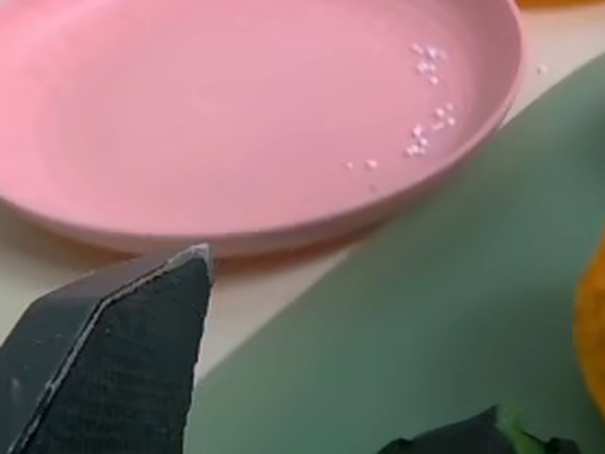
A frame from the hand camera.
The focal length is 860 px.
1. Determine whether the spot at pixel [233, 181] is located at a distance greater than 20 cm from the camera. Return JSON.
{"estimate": true}
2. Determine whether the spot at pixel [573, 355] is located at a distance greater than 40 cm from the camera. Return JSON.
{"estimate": false}
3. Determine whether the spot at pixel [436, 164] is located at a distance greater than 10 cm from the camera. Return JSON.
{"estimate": true}
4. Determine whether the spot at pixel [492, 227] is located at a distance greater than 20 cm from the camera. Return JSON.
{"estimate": true}
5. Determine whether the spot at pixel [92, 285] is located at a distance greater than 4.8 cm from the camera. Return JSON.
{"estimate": true}
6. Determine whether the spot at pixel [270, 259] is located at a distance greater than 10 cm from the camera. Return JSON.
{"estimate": true}
